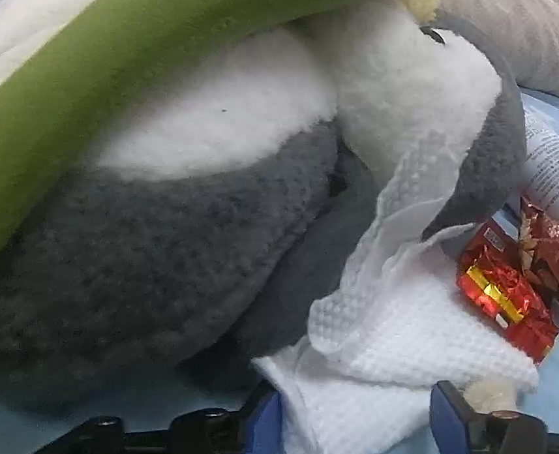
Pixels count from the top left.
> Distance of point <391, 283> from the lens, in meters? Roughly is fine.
Point <391, 283> sits about 0.18 m away.
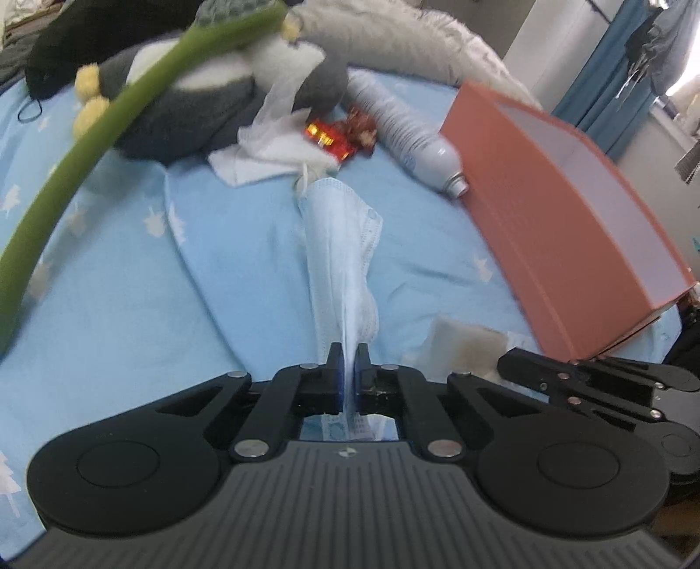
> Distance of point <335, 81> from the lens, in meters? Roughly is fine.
Point <335, 81> sits about 0.33 m away.
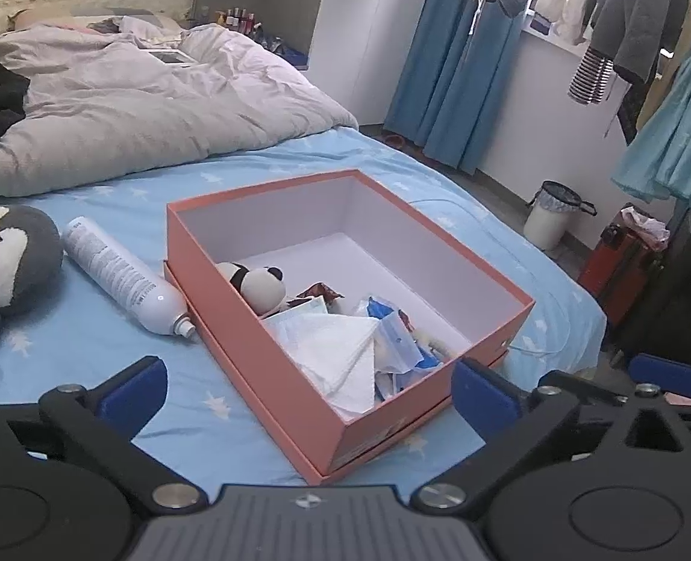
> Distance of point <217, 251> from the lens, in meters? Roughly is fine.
Point <217, 251> sits about 0.59 m away.
